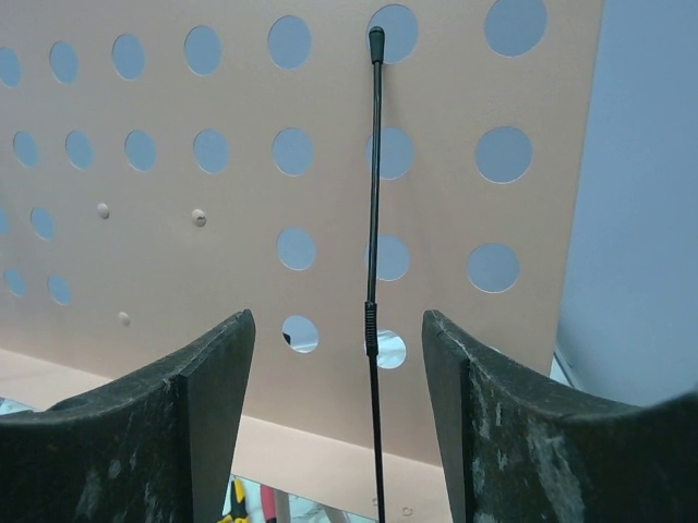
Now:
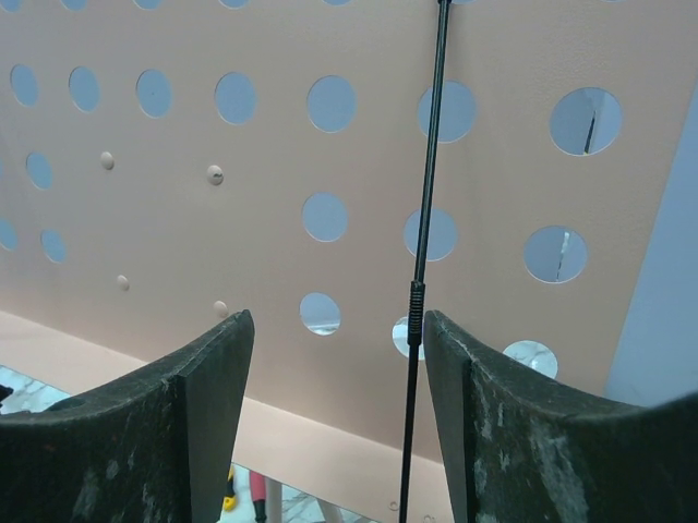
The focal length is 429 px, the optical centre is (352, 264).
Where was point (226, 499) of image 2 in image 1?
[239, 520]
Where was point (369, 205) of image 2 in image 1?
[332, 236]
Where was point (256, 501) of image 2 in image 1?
[269, 520]
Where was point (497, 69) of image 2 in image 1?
[427, 115]
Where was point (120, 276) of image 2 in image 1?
[121, 312]
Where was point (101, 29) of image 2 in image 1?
[91, 99]
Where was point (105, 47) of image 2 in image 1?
[95, 113]
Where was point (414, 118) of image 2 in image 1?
[363, 160]
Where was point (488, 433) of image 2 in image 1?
on the gripper
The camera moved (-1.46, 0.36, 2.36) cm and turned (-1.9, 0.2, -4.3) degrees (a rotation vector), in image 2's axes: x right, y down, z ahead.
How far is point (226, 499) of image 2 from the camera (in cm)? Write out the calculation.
Same point in image 1: (239, 520)
Lens distortion: small
With the camera's turn undone = (239, 520) rotated by (1.9, -0.2, 4.3) degrees = (221, 492)
Disparity in y = 492 − 499 = -7 px, too small to triangulate
Estimated depth ≈ 60.6 cm
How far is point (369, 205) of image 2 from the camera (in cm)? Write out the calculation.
Same point in image 1: (332, 236)
Lens distortion: small
With the camera's turn undone = (332, 236) rotated by (1.9, -0.2, 4.3) degrees = (333, 220)
Disparity in x = 333 − 369 = -36 px
Pixels from centre = 333 − 352 = -19 px
Depth = (focal length × move right − pixels from centre × move ahead) ÷ disparity = (429 × (-1.46) − (-19) × 2.36) ÷ (-36) = (-626.34 − (-44.84)) ÷ (-36) = -581.5 ÷ (-36) = 16.2 cm
